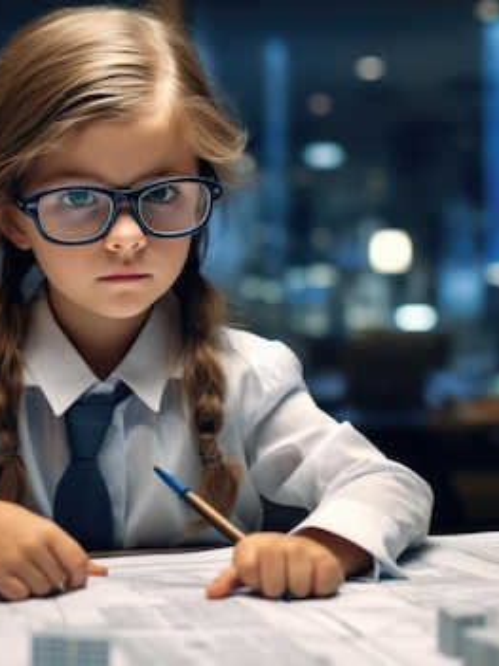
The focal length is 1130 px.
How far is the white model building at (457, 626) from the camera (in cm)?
61.8
